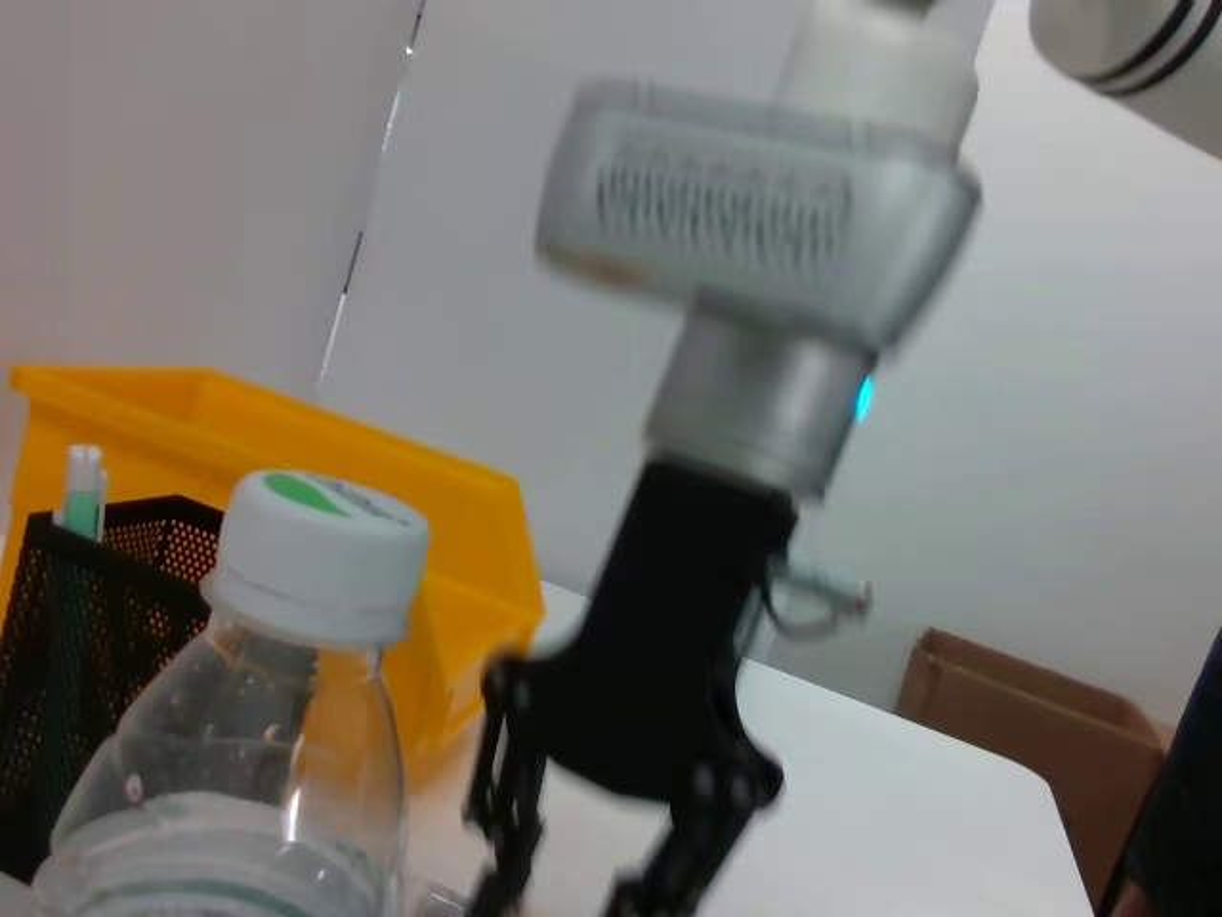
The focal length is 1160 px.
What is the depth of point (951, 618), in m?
2.618
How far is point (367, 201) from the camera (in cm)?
89.8
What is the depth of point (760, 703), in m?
0.732
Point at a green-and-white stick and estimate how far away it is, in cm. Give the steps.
Pixel: (81, 491)
Edges: (79, 534), (85, 445)
Apparent size = √((85 - 79)² + (534 - 445)²) = 89 px
Physical size ≈ 2.7 cm
Depth = focal length · physical size / apparent size = 1160 · 2.7 / 89 = 35.2 cm
